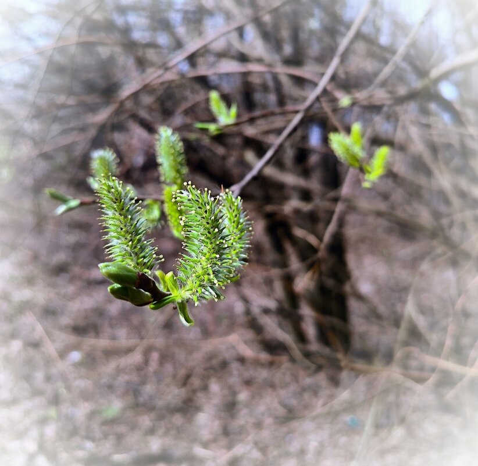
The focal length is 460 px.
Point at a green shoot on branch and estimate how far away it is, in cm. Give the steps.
Position in the image: (186, 221)
Endpoints: (91, 163), (225, 284)
Span in the image = √((225 − 91)² + (284 − 163)²) = 181 px
Real span ≈ 7.0 cm
Depth = focal length × real span / span in the image = 460 × 7.0 / 181 = 17.8 cm
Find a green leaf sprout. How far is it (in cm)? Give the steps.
Position in the image: (359, 155)
Endpoints: (331, 132), (383, 174)
Span in the image = √((383 − 331)² + (174 − 132)²) = 67 px
Real span ≈ 4.3 cm
Depth = focal length × real span / span in the image = 460 × 4.3 / 67 = 29.5 cm
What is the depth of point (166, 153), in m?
0.24
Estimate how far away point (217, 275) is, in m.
0.18
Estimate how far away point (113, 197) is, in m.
0.17
